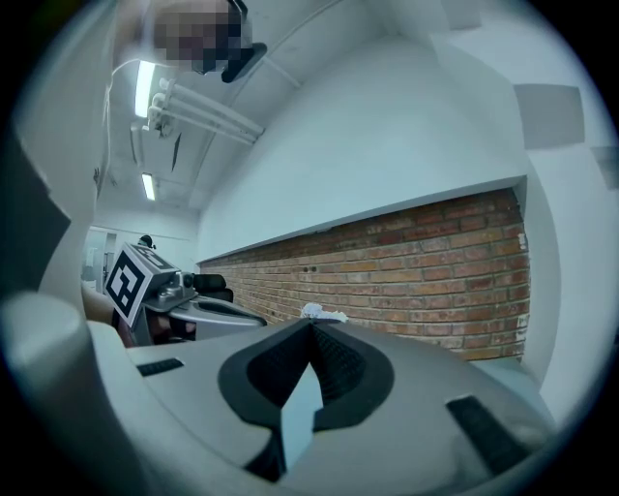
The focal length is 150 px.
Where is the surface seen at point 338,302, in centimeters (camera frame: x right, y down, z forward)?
(15.3, 30.7, 75.9)

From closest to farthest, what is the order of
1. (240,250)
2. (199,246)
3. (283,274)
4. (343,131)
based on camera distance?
(343,131) → (283,274) → (240,250) → (199,246)

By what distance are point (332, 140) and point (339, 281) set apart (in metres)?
0.788

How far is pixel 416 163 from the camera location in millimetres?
439

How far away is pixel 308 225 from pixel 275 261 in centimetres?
53.6

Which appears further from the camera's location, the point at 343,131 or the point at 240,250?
the point at 240,250

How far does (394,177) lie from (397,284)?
44.6 centimetres

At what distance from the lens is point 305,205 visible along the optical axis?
31.79 inches

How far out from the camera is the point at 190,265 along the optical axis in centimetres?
359.5

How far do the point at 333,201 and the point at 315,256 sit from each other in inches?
14.05

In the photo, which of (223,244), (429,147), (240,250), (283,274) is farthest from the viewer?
(223,244)

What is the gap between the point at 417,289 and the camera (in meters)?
0.517

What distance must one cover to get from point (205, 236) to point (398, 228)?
135.73 inches

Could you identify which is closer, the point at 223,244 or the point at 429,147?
the point at 429,147

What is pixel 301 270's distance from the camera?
0.967 m

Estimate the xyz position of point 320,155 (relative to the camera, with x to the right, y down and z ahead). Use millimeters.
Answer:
(62, -528, 767)

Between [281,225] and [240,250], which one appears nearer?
[281,225]

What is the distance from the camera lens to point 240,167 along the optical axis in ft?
5.686

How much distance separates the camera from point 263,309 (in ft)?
4.034

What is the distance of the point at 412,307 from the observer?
51.8 cm

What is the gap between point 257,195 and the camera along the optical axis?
1.229m

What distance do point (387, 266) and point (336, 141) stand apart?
705 mm

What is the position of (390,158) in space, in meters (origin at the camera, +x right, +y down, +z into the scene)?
(0.333, -0.365, 0.508)
